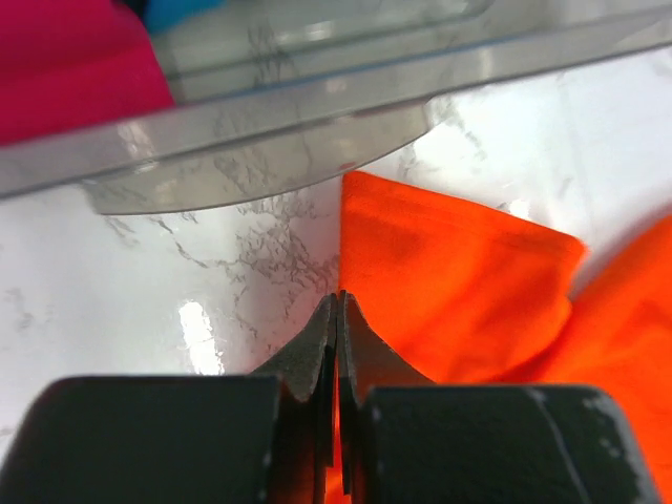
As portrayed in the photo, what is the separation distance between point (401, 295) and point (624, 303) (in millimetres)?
127

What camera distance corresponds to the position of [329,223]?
19.9 cm

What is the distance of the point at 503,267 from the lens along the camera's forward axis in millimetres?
202

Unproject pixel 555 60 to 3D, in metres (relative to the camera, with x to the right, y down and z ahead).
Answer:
(0.116, -0.105, 0.221)

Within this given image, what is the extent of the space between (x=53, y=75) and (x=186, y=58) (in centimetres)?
7.4

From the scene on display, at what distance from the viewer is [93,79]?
13.4 cm

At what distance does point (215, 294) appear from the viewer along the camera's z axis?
190 millimetres

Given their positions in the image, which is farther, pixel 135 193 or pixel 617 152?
pixel 617 152

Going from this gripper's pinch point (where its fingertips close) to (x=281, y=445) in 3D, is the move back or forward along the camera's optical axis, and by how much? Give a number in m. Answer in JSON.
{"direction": "back", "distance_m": 0.109}

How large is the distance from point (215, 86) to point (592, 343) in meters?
0.22

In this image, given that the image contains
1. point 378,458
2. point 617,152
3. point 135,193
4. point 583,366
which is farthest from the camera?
point 617,152

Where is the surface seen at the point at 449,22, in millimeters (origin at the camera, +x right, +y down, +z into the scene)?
(55, -119, 209)

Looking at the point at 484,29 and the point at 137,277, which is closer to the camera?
the point at 137,277

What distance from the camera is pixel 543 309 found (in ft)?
0.65

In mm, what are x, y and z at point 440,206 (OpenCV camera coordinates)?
(47, -23, 198)

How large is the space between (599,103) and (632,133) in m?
0.03

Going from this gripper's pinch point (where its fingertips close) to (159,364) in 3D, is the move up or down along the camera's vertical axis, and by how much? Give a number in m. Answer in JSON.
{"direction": "down", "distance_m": 0.032}

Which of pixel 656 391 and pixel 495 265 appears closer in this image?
pixel 495 265

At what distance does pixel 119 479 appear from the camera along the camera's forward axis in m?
0.03

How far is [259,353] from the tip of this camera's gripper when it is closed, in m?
0.07

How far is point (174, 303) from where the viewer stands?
0.612ft

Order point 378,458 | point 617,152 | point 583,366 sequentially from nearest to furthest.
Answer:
point 378,458 < point 583,366 < point 617,152

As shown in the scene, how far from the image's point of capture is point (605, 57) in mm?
227

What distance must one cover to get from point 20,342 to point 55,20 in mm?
135

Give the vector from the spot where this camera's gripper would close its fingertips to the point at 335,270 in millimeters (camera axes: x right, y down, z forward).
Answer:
(-1, -10, 51)

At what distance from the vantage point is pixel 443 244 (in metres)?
0.20
